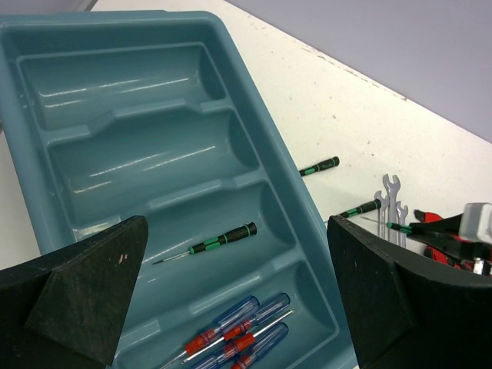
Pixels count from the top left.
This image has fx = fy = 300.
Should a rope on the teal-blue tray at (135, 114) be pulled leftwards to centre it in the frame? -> No
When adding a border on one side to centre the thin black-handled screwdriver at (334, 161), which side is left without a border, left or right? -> Left
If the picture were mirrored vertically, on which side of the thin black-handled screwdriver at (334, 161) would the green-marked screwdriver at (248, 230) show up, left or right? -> Left
